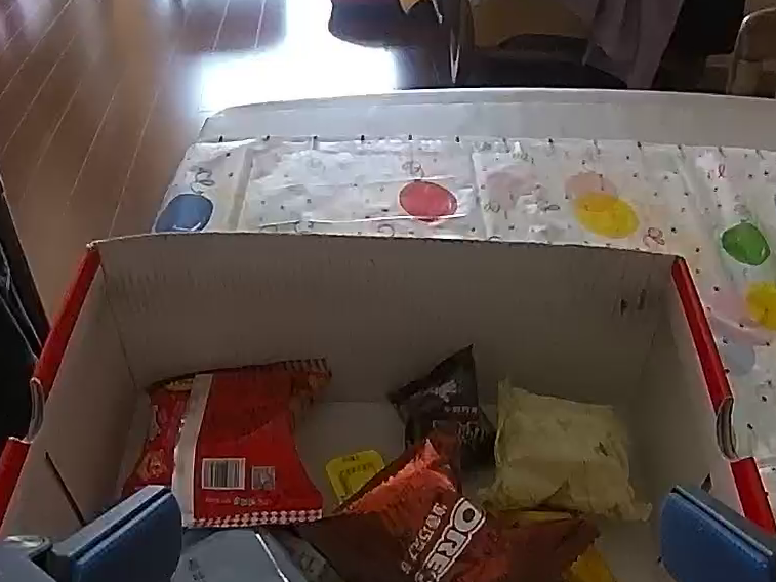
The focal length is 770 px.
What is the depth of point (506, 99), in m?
0.667
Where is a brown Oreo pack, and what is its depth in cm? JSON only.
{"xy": [442, 560], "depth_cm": 25.8}
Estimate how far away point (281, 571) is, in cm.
30.1
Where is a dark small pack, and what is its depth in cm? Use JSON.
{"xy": [447, 397], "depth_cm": 36.5}
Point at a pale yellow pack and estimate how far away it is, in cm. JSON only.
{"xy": [560, 453], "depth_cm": 34.3}
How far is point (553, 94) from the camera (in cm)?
67.8
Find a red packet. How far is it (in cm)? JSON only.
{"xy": [232, 438], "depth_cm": 34.1}
